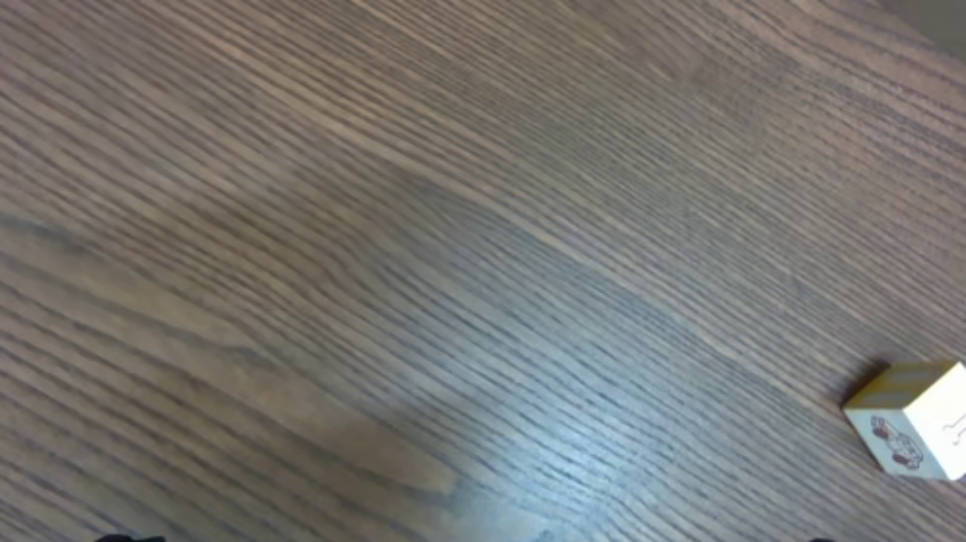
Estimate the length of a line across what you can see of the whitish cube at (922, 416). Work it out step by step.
Physical span ≈ 4.5 cm
Opposite edges: (888, 367), (963, 475)
Span in pixels = √((963 − 888)² + (475 − 367)²) = 131 px
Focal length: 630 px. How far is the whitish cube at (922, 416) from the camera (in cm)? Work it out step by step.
Distance from the camera = focal length × physical span ÷ span in pixels = 630 × 4.5 ÷ 131 = 21.6 cm
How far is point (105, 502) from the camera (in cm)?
20.2
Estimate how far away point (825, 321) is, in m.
0.244
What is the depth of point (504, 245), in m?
0.229
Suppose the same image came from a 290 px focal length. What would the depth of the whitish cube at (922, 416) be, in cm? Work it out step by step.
Distance from the camera = focal length × physical span ÷ span in pixels = 290 × 4.5 ÷ 131 = 10.0 cm
